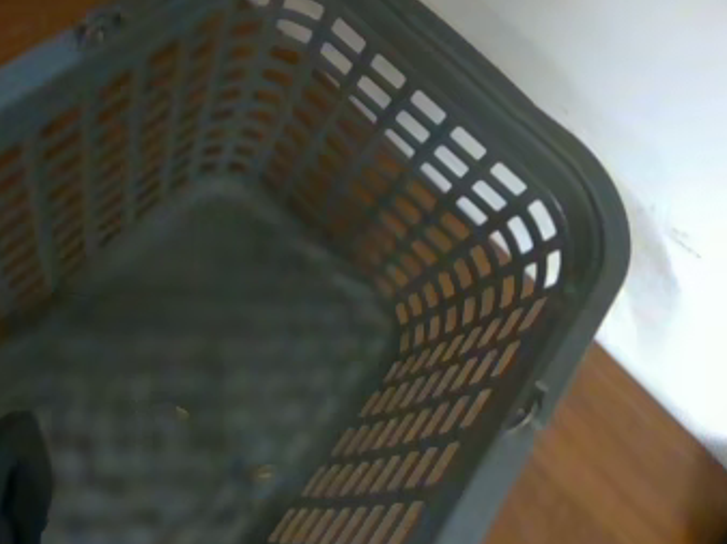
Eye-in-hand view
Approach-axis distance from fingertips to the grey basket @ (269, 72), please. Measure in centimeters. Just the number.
42.5
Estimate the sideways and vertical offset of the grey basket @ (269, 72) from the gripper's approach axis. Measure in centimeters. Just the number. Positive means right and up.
[-9.4, -6.8]
